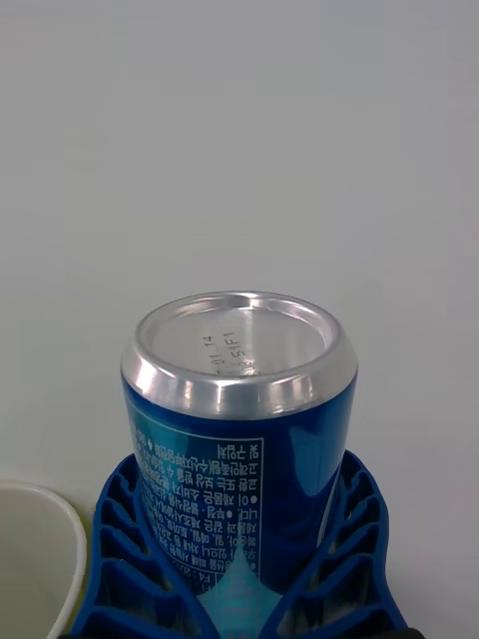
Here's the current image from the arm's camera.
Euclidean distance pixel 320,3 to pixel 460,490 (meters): 0.27
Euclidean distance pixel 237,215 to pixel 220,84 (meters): 0.07
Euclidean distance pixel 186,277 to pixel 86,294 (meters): 0.07
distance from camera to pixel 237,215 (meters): 0.21
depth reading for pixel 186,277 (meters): 0.23
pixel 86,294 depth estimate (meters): 0.26
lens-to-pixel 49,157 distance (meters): 0.24
